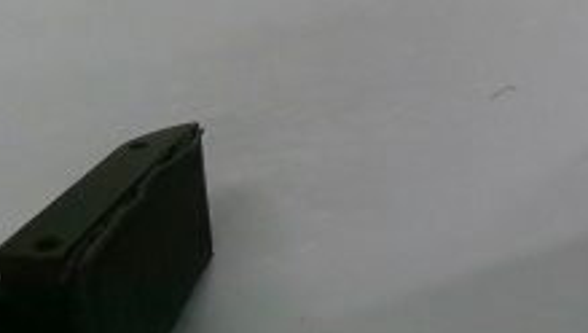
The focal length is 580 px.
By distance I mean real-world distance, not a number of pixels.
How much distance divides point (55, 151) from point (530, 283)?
0.296 ft

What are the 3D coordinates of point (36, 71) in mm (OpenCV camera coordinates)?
(-51, -20, 127)

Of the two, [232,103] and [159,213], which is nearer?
[159,213]

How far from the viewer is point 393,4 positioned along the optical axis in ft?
0.39

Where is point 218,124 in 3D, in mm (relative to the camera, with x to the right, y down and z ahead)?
(-14, -8, 115)

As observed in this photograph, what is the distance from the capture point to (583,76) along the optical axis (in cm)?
10.6

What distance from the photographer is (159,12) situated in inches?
5.05

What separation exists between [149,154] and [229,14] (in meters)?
0.05

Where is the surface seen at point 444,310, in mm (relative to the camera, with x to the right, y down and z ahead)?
(25, 24, 95)

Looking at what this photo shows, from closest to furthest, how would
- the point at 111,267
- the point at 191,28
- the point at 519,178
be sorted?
the point at 111,267 < the point at 519,178 < the point at 191,28

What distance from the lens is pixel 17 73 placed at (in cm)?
12.8

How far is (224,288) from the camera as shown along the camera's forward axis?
102 mm

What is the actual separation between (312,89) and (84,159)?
44 mm

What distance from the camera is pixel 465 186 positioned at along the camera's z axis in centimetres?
10.2

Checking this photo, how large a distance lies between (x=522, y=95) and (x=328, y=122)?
3.8cm

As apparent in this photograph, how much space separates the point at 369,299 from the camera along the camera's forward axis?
9.8 cm

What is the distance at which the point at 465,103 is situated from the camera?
0.11m

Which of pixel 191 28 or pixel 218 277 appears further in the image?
pixel 191 28

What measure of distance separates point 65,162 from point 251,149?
35 mm

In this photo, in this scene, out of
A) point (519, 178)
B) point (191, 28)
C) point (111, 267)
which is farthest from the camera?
point (191, 28)

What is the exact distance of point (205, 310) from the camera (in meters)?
0.10
